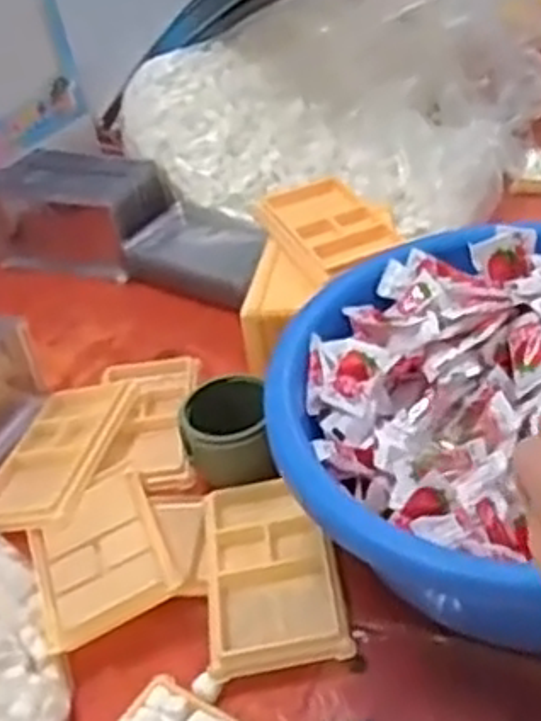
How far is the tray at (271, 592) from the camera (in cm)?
59.4
